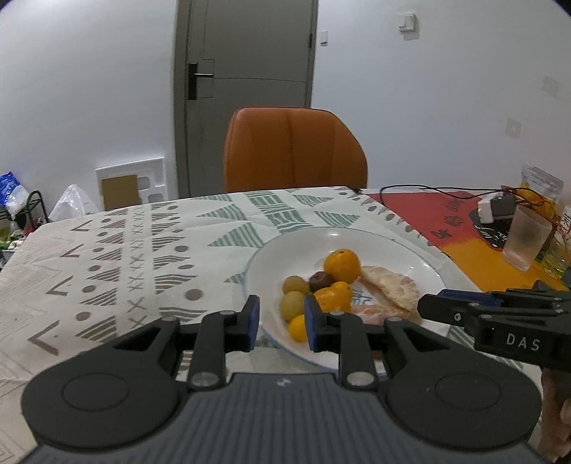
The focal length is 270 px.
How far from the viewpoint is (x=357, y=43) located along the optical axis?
106.5 centimetres

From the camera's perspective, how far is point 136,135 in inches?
52.45

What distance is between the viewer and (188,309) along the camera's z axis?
0.800 feet

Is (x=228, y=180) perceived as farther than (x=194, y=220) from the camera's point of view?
Yes

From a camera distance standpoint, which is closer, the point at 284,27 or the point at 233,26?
the point at 233,26

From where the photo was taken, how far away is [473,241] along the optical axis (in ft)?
1.379

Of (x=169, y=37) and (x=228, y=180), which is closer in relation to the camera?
(x=228, y=180)

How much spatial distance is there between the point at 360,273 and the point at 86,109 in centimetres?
170.5

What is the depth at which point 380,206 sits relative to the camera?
456 millimetres

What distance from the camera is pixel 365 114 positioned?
1.185 metres

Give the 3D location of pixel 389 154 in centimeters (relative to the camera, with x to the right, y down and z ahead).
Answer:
(48.4, -38.3, 109.7)

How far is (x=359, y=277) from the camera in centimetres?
29.4

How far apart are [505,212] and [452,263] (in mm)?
342

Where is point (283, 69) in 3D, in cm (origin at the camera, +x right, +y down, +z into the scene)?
(0.1, -108.2, 145.1)

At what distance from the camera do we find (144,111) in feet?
4.213

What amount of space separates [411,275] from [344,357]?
24.4 cm

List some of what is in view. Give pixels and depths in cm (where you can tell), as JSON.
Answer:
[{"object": "mandarin", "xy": [342, 265], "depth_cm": 27.2}, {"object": "brown date", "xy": [319, 281], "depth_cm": 26.1}, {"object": "white plate", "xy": [410, 257], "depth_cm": 28.9}, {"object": "charger", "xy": [496, 209], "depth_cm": 46.8}, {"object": "frosted glass", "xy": [526, 239]}, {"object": "orange chair", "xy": [293, 150], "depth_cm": 78.9}]

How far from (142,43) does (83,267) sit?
1.504 m
